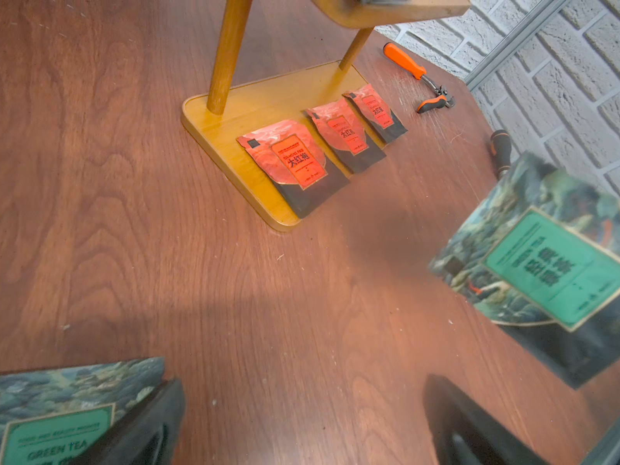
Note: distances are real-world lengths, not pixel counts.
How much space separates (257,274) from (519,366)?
33.2cm

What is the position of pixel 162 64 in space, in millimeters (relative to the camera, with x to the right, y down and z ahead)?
(-136, -144, 241)

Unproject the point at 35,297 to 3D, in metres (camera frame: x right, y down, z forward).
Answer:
(-0.146, 0.032, 0.135)

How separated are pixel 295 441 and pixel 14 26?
338 mm

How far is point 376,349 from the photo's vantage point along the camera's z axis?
221 mm

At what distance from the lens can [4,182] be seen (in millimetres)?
150

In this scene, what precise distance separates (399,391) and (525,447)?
172 mm

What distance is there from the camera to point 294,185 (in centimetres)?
23.6

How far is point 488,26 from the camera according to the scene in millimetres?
633

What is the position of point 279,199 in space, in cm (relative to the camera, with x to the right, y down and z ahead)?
(-2.6, -2.6, 22.7)

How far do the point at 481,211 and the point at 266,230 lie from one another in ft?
0.50

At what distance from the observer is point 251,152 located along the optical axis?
0.23 metres

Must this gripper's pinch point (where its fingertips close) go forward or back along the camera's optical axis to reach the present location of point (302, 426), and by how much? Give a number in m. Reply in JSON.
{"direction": "forward", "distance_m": 0.074}

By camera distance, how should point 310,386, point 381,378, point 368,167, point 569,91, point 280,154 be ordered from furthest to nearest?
point 569,91
point 368,167
point 280,154
point 381,378
point 310,386

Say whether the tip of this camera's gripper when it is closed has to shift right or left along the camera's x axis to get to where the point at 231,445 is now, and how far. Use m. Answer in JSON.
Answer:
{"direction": "left", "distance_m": 0.044}

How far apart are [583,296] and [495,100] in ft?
2.54

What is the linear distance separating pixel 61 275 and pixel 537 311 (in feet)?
0.84

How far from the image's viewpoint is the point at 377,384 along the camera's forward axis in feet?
0.68

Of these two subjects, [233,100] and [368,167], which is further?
[368,167]

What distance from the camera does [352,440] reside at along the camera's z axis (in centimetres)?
17.9

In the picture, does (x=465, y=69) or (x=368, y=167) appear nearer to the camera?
(x=368, y=167)

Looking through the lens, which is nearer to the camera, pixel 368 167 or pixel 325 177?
pixel 325 177

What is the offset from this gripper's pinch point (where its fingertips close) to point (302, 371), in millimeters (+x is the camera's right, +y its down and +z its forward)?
(-4, 40, 89)

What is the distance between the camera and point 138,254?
16.6cm

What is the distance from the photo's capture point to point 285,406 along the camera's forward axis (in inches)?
6.61

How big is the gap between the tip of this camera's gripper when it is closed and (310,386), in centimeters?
10.0

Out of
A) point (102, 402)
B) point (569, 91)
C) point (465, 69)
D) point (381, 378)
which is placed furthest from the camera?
point (465, 69)
